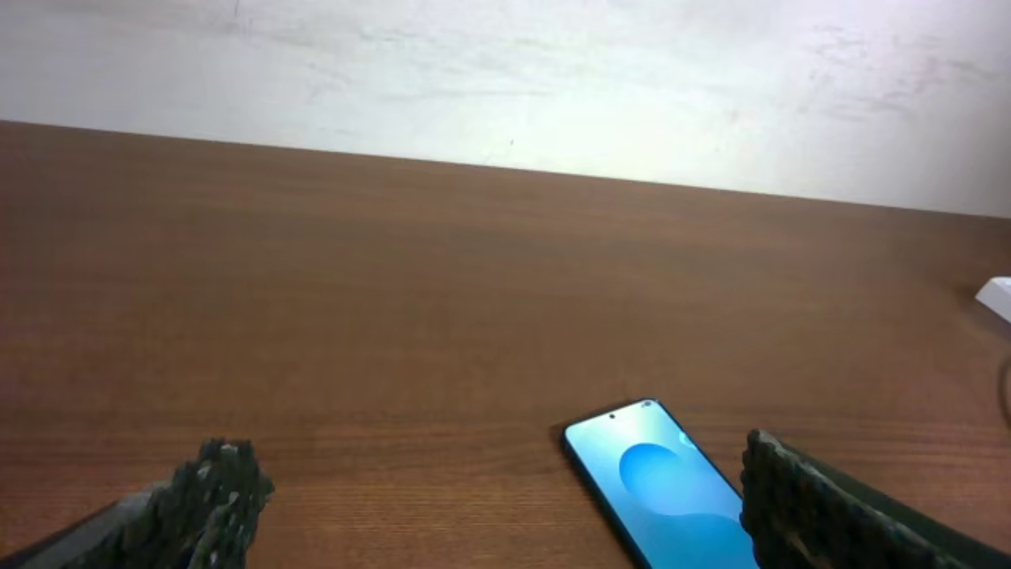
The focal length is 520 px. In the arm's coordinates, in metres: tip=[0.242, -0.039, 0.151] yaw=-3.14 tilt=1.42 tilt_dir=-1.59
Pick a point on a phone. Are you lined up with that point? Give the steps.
Phone: pixel (668, 498)
Going straight down, the gripper lands: below the image
Offset right in the image ≈ 0.114 m
Offset up in the image ≈ 0.104 m
Image right, in the arm's axes = (cos(yaw), sin(yaw)) = (cos(-3.14), sin(-3.14)) = (-1.000, -0.002)
Image up, in the arm's axes = (-sin(yaw), cos(yaw)) = (0.002, -1.000)
Move = offset right · image right + offset up · image up = 0.114 · (-1.000, -0.002) + 0.104 · (0.002, -1.000) = (-0.114, -0.104) m
Goal = tip + move = (0.242, -0.039) + (-0.114, -0.104) = (0.128, -0.143) m
Distance to move = √((-0.114)² + (-0.104)²) = 0.154 m
Lined up (within 0.02 m)? 0.154 ≥ 0.02, so no
